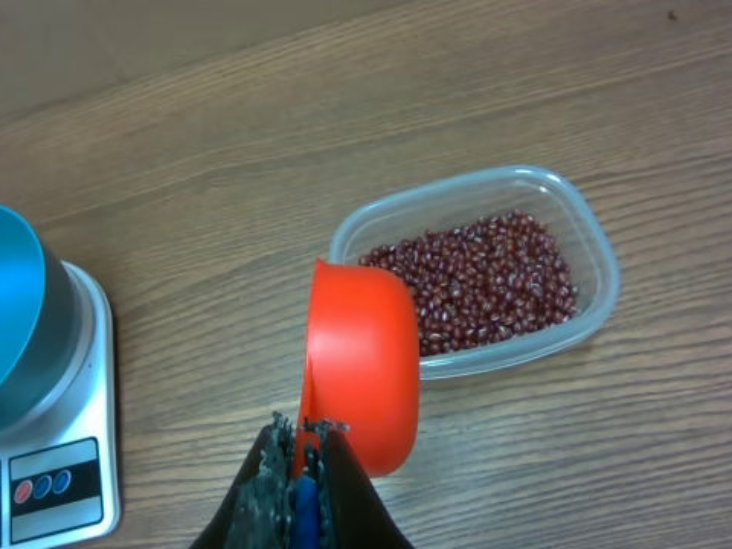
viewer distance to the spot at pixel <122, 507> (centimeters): 32
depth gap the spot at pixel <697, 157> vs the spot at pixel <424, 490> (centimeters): 8
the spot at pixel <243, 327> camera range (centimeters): 37
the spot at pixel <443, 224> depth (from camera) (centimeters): 35
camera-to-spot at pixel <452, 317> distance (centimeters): 31
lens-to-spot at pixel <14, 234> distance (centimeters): 33
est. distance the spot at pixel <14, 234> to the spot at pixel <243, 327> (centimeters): 18
